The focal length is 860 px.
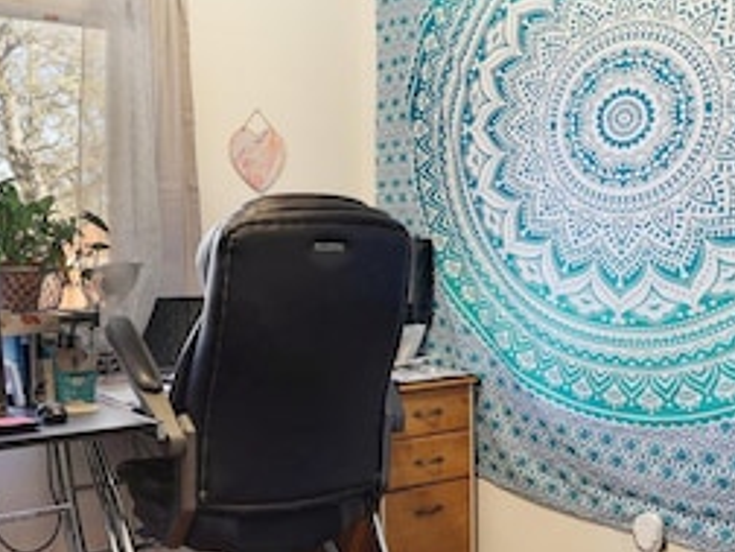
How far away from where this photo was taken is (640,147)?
8.68 ft

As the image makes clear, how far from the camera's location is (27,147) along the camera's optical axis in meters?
2.60

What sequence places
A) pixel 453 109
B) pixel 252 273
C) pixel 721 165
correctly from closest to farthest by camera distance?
pixel 252 273 → pixel 721 165 → pixel 453 109

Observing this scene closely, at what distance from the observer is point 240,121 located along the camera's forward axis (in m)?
3.14

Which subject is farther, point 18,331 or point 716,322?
point 716,322

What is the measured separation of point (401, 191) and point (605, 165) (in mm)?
810

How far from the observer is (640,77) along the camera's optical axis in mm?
2643

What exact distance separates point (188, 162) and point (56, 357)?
3.05 ft

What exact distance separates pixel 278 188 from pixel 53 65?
970mm

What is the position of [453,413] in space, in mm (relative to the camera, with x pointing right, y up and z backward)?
(257, -452, -2956)

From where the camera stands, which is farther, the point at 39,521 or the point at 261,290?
the point at 39,521

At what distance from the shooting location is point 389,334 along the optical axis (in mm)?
2153

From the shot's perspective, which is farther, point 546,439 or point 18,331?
point 546,439

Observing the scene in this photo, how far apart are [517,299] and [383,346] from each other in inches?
34.3

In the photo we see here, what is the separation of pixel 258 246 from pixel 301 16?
1741mm

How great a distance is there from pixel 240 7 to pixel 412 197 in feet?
3.09

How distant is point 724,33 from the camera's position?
8.15 ft

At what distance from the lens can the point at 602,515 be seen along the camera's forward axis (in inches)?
108

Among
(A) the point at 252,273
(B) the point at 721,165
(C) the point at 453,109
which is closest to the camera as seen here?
(A) the point at 252,273

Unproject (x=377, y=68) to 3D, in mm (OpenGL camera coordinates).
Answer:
(15, 804, -3410)

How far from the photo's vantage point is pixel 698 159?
8.32ft

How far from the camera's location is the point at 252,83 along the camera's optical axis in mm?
3174

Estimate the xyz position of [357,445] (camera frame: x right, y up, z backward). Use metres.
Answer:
(-0.04, -0.42, -2.17)
